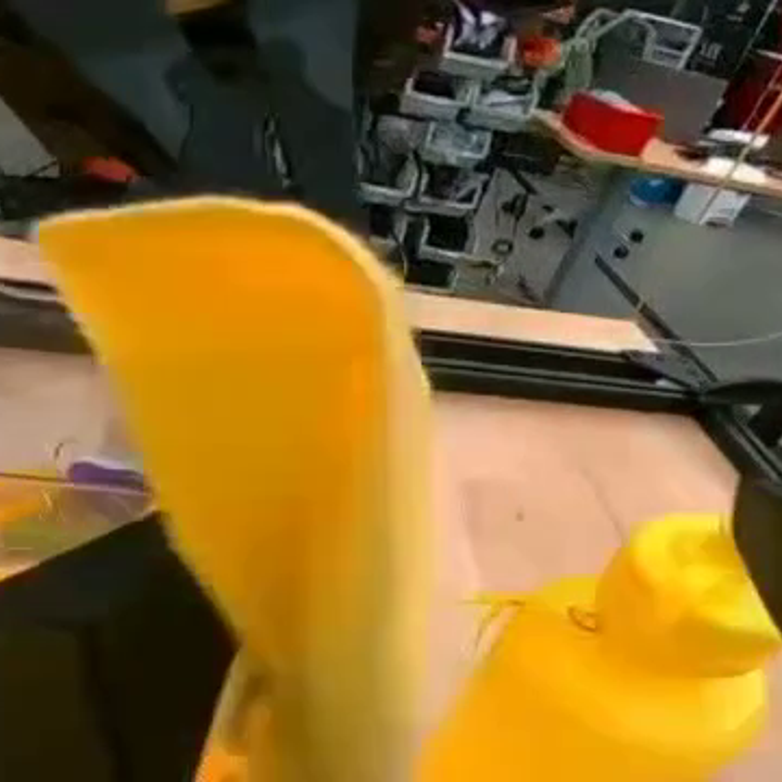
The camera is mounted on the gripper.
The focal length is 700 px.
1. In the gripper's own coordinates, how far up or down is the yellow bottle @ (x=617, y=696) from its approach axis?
down: 7.5 centimeters
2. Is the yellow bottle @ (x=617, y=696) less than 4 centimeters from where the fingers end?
no
